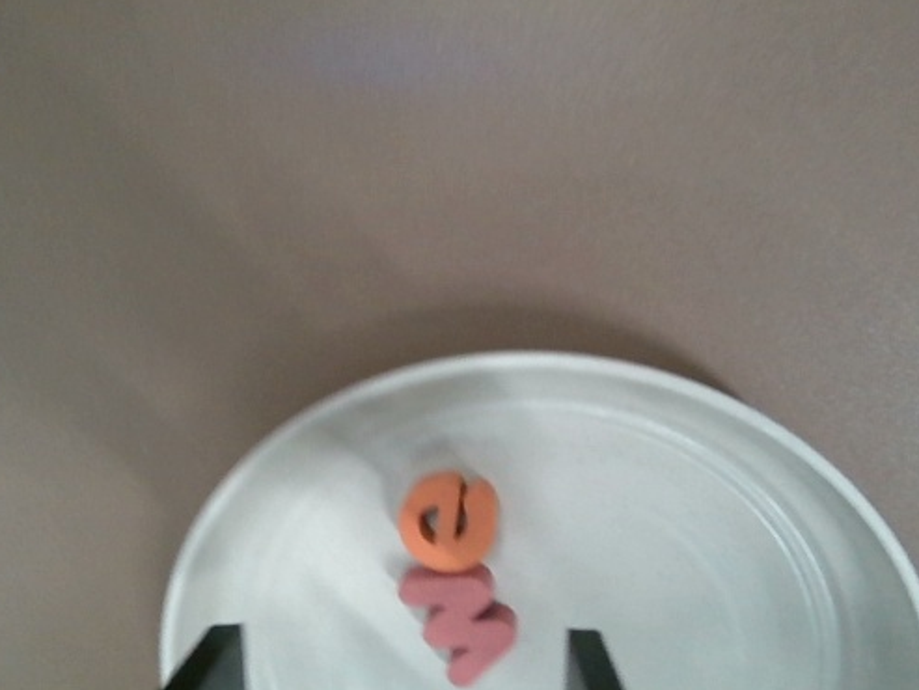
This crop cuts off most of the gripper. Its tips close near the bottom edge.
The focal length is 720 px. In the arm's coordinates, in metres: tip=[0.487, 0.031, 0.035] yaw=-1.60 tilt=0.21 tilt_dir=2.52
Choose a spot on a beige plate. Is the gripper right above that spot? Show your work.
Beige plate: at (752, 565)
Where the gripper would land: (429, 587)
Offset right in the picture ≈ 0.084 m
Offset up in the picture ≈ 0.009 m
Picture right, in the arm's axes = (cos(yaw), sin(yaw)) = (cos(-1.60), sin(-1.60)) = (-0.029, -1.000)
Picture up, in the arm's axes = (-sin(yaw), cos(yaw)) = (1.000, -0.029)
Move = offset right × picture right + offset up × picture up = 0.084 × (-0.029, -1.000) + 0.009 × (1.000, -0.029) = (0.007, -0.084) m
New position = tip + move = (0.487, 0.031) + (0.007, -0.084) = (0.494, -0.053) m
Distance to move = √(0.007² + (-0.084)²) = 0.084 m
Lined up (within 0.02 m)? 0.084 ≥ 0.02, so no
